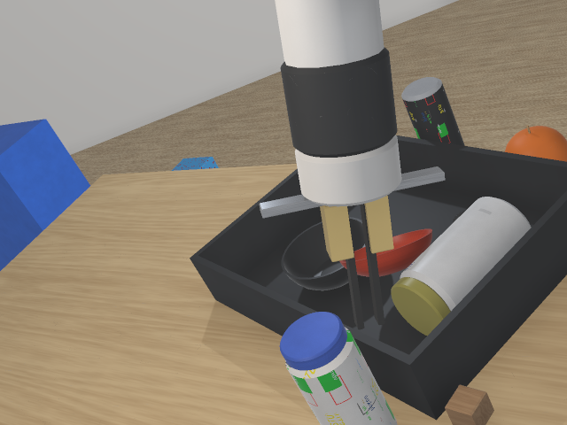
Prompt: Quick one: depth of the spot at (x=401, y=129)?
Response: 304 centimeters

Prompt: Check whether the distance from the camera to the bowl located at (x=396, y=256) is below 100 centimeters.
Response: yep

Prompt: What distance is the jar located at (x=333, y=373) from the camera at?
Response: 65 centimeters

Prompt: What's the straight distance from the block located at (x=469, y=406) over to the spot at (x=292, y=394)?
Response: 21 centimeters

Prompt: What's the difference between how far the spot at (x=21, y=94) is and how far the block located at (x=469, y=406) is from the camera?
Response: 364 centimeters

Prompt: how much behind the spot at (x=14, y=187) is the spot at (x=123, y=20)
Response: 157 centimeters

